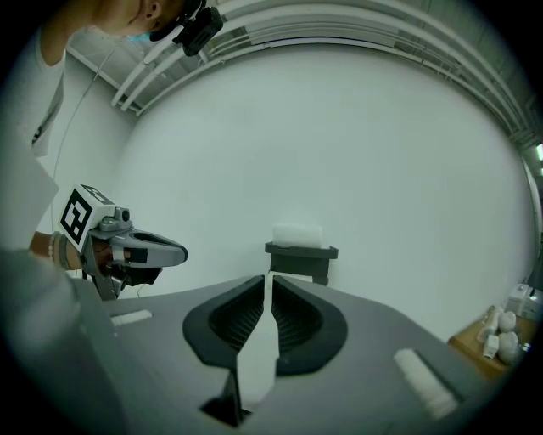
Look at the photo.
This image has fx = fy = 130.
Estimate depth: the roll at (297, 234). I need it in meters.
0.27 m
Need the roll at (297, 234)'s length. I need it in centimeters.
11 cm
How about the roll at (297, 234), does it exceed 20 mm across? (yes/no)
yes
